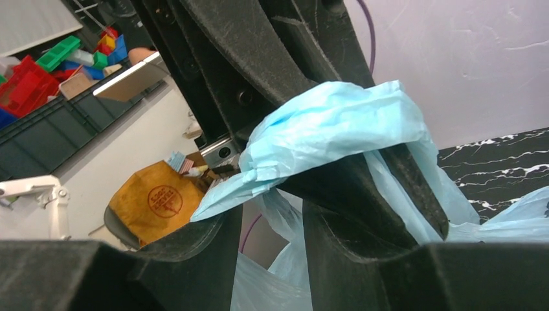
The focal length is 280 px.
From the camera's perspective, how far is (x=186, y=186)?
1.354 m

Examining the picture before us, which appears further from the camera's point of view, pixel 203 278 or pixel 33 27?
pixel 33 27

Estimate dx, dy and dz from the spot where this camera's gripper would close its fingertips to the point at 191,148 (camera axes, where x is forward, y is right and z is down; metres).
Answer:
(2.431, -0.762, -0.107)

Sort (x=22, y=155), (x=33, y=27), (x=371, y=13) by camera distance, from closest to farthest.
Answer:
(x=371, y=13)
(x=22, y=155)
(x=33, y=27)

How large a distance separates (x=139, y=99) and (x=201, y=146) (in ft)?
7.925

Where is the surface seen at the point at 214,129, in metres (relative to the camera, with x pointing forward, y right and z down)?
(0.131, -0.028, -0.013)

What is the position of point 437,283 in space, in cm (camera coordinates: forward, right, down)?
(3.1, 1.8, 1.4)

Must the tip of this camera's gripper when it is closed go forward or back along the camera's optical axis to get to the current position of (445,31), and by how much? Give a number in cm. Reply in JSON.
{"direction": "forward", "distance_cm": 34.4}

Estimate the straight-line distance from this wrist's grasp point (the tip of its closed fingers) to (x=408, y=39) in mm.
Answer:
508

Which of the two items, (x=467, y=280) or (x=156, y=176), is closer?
(x=467, y=280)

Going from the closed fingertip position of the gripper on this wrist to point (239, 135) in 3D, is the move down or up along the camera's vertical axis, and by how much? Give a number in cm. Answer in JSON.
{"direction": "up", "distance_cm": 2.7}

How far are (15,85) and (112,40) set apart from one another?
0.786m

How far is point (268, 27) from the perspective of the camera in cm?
8.3

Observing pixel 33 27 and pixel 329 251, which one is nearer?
pixel 329 251

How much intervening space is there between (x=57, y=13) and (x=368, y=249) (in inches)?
108.20

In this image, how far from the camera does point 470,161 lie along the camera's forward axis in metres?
0.528

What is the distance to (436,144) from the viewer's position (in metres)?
0.607

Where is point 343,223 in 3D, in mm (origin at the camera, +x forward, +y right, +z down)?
(94, 23, 22)

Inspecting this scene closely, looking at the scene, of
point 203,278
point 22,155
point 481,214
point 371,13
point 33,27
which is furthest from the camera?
point 33,27

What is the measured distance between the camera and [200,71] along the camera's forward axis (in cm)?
10.5

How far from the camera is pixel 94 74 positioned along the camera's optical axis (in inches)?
82.08

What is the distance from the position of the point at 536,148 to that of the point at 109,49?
2.595 metres

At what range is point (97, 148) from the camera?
6.290 ft

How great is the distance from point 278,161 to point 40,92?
226.8 centimetres

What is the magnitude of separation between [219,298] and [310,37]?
86mm

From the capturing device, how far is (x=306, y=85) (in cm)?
8.3

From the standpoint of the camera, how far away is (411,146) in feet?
0.269
